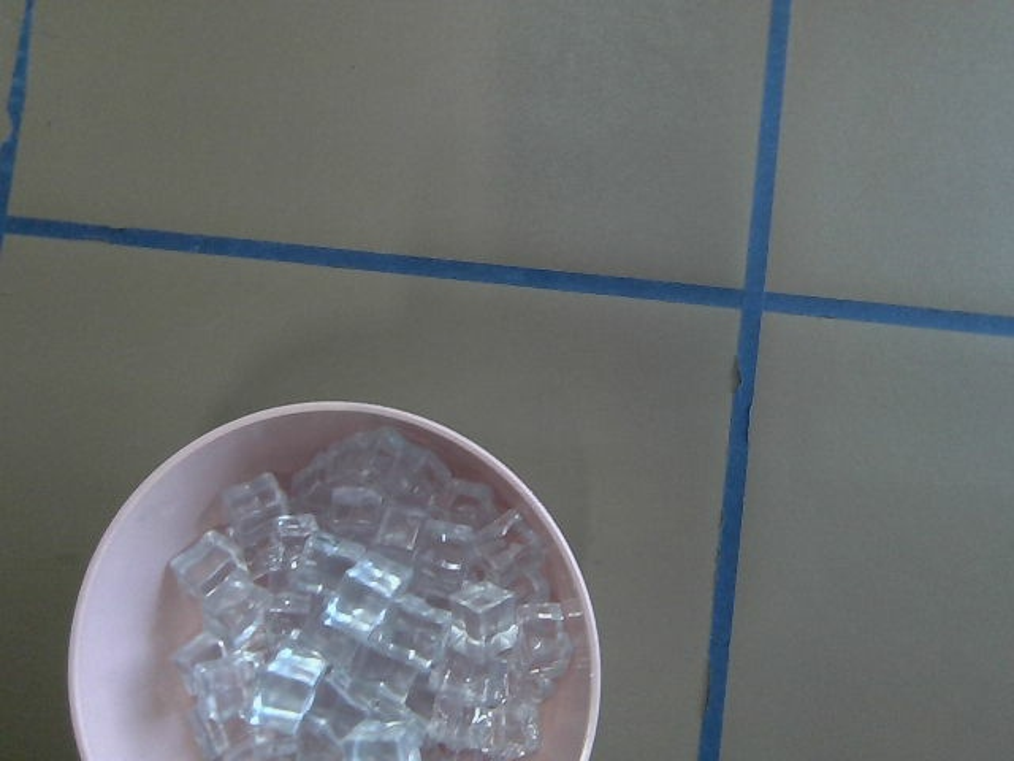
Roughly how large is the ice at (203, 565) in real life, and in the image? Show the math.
Actual size ≈ 2.8 cm
Opposite edges: (180, 581), (235, 544)
Size in the image = sqrt((235 - 180)^2 + (581 - 544)^2) = 66 px
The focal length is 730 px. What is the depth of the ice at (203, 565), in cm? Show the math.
Depth = focal length * actual size / size in the image = 730 * 2.8 / 66 = 31.0 cm
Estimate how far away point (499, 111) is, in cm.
38.5
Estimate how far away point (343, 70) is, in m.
0.391
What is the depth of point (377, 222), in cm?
38.4
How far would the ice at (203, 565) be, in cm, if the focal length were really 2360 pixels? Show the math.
Depth = focal length * actual size / size in the image = 2360 * 2.8 / 66 = 100.1 cm
